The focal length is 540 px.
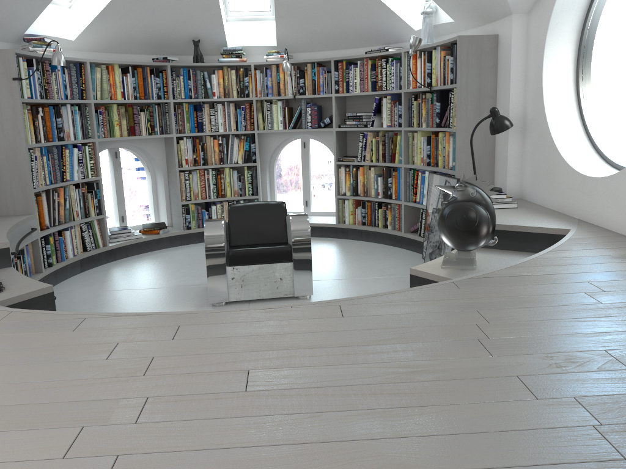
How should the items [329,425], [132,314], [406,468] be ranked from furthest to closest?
[132,314]
[329,425]
[406,468]

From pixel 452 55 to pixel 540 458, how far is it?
4.12 meters

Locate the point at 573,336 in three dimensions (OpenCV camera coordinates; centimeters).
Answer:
(87, 40, 182)

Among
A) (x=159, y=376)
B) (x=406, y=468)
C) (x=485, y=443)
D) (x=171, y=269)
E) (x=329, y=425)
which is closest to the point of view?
(x=406, y=468)

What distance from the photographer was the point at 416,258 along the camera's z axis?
5.42 metres

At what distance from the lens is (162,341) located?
1.89 meters

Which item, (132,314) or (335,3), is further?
(335,3)

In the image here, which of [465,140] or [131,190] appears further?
[131,190]

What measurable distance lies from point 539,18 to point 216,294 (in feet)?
10.6

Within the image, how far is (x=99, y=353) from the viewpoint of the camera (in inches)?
71.2

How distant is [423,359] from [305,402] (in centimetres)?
43

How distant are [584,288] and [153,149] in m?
5.12

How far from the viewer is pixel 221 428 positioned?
1.35 metres

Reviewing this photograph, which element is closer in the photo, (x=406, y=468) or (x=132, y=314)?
(x=406, y=468)

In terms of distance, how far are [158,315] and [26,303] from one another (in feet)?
4.45

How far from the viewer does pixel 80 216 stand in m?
5.34

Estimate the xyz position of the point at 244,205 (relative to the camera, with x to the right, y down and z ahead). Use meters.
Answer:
(-0.60, -0.11, 4.71)

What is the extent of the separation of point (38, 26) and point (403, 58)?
3.47 m

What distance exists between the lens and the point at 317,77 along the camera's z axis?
6.14 m

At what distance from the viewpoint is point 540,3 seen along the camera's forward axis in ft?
13.3

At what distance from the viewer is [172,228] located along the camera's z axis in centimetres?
645

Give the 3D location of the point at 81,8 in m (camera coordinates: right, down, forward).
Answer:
(-2.25, -2.04, 5.26)

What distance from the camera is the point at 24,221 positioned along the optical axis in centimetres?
442
